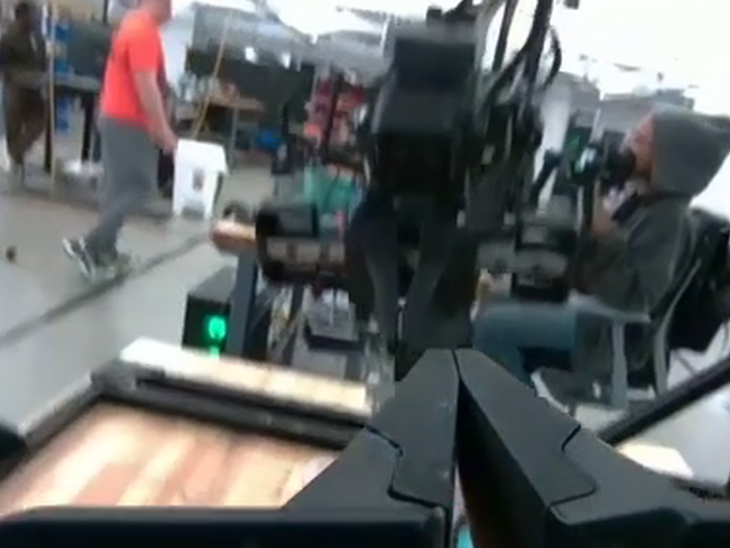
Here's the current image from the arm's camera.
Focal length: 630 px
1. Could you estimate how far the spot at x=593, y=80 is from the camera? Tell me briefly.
About 4.69 meters from the camera.
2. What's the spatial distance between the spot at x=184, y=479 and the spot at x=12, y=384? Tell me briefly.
Estimated: 2.24 meters.
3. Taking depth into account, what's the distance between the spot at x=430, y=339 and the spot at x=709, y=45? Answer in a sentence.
That's roughly 5.27 meters.
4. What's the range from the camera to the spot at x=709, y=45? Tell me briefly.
Approximately 4.57 meters.
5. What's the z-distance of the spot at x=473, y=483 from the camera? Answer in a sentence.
I'd say 0.09 meters.
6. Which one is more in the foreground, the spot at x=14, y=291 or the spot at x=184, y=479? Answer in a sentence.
The spot at x=184, y=479 is in front.
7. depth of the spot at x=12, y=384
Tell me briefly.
Around 2.50 meters.
